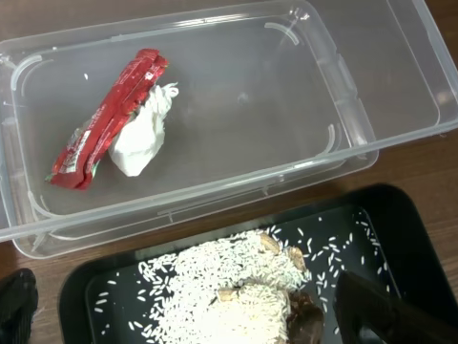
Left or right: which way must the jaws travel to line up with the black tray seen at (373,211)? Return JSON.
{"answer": "right"}
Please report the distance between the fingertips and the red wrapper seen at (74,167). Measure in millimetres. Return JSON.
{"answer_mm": 140}
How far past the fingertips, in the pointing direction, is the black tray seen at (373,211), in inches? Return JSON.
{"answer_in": 6}
